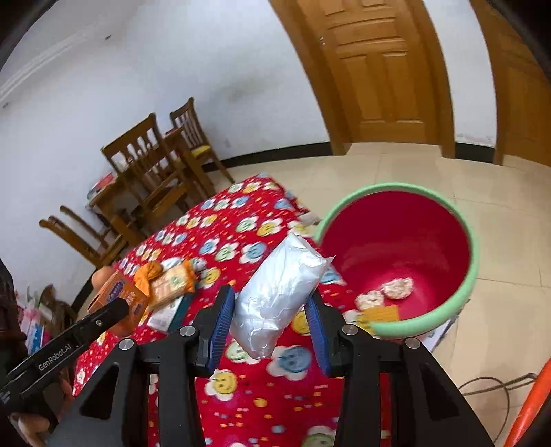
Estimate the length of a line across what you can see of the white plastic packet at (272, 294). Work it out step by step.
Real size: about 3.1 cm
Opposite edges: (249, 279), (298, 311)
Apparent size = sqrt((298 - 249)^2 + (311 - 279)^2) = 59 px
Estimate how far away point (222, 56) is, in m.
1.29
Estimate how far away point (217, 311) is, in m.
0.09
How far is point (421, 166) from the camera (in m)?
1.09
